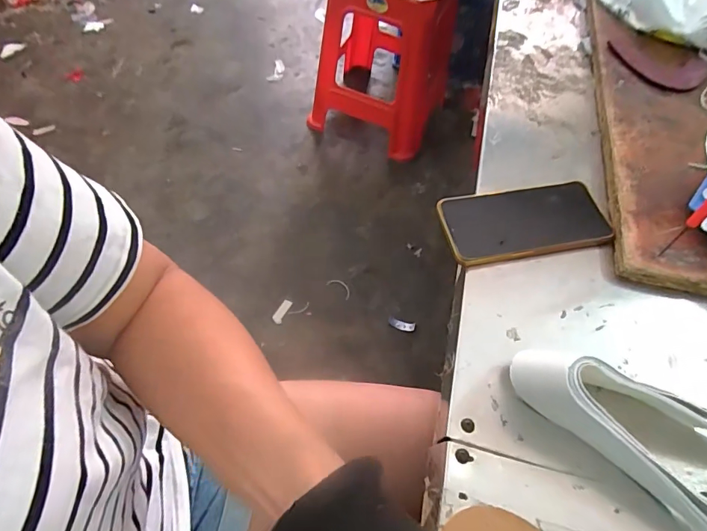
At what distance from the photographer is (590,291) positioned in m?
0.401

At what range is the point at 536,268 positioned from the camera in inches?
16.43

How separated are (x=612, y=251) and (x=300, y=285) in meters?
0.891

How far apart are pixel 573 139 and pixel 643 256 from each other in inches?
7.02

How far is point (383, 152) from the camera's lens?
58.18 inches

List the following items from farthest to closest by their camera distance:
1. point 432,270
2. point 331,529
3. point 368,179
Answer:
point 368,179 > point 432,270 > point 331,529

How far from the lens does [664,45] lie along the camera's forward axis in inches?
23.16

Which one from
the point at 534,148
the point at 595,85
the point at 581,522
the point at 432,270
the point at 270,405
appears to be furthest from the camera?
the point at 432,270

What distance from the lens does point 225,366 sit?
24.2cm

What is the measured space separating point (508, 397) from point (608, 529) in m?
0.103

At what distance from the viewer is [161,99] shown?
5.169ft

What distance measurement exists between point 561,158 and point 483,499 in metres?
0.366

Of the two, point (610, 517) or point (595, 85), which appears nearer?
point (610, 517)

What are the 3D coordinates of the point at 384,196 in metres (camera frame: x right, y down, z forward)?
(0.096, -0.219, 1.382)

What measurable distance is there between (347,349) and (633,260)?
0.836 metres

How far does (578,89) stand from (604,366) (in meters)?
0.413

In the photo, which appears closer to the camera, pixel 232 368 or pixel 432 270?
pixel 232 368

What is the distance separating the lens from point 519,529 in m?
0.300

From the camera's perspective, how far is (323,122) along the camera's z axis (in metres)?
1.525

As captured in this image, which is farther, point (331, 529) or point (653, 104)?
point (653, 104)

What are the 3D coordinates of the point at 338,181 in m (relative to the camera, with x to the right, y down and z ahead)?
(-0.048, -0.269, 1.396)

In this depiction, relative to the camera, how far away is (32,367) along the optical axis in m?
0.174

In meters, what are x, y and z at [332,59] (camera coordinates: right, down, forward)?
(-0.067, -0.633, 1.341)
